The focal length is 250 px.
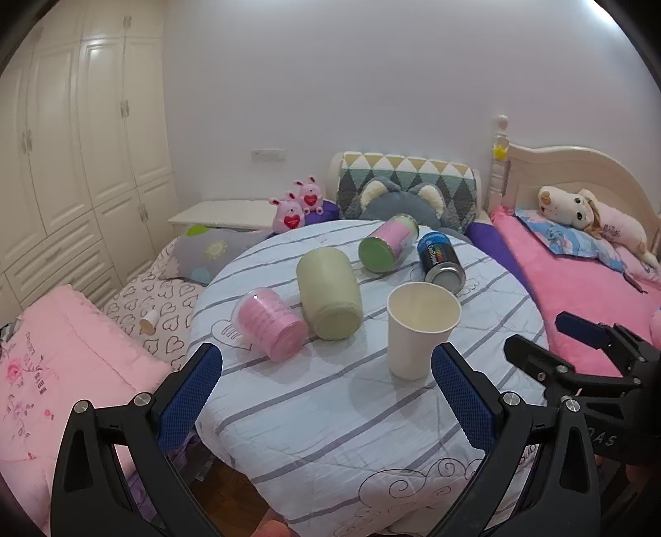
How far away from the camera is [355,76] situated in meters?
1.00

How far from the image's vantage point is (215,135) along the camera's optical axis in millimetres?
1414

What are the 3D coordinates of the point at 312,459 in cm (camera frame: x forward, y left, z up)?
(17.7, 1.1, -16.3)

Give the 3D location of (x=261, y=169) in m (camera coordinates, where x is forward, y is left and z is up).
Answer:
(1.467, 0.394, 0.633)

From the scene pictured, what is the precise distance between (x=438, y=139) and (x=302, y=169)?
773 mm

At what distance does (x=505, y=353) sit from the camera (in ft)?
0.40

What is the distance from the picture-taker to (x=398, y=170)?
1080 millimetres

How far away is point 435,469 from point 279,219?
81.0cm

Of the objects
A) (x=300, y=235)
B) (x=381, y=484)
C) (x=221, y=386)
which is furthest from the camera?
(x=300, y=235)

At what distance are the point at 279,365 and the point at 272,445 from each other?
94 mm

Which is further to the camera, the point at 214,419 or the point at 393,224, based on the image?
the point at 393,224

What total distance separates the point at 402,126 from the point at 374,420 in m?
1.27

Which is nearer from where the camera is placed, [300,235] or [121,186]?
[300,235]

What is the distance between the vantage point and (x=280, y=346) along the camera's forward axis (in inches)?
10.07

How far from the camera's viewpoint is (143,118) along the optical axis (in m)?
1.25

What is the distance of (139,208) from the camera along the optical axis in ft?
4.77

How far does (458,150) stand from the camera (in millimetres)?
1046
